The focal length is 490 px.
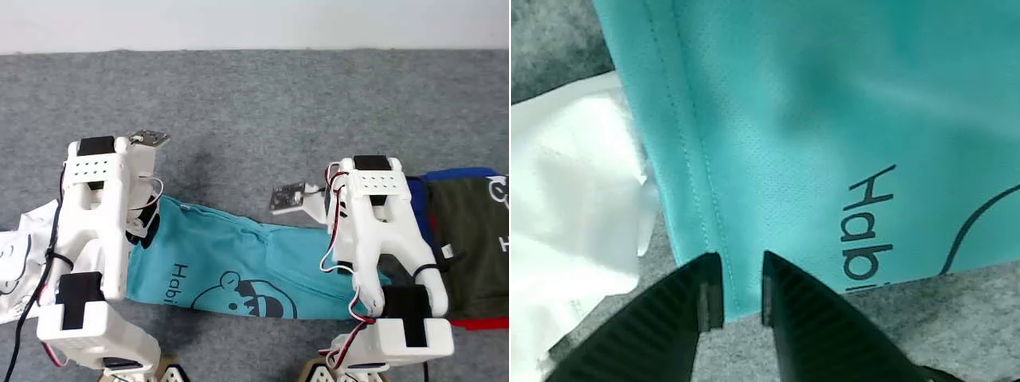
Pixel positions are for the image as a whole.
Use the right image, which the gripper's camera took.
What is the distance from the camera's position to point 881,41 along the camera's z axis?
0.143 meters

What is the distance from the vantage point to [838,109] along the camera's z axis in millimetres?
152

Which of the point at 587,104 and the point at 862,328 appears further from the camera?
the point at 587,104

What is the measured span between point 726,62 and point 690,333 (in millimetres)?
74

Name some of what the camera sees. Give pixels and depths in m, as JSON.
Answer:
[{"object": "teal shirt", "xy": [841, 86], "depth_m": 0.148}]

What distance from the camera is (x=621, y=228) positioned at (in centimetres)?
13.5

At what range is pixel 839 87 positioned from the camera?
0.148 metres

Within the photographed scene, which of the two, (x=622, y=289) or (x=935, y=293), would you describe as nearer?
(x=622, y=289)

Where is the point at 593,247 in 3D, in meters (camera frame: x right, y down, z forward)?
(-0.045, 0.015, 0.126)

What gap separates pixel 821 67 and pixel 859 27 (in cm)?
1.5

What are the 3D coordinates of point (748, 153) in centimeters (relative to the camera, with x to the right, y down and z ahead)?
(-0.5, -1.2, 15.4)

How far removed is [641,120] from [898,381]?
0.308 feet

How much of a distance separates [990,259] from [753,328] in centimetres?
10.0

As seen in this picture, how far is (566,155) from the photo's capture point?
0.424 feet

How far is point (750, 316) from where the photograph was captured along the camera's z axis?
0.675ft

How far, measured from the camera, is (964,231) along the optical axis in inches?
7.40

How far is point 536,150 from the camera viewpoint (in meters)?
0.127

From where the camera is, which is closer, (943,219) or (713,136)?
(713,136)
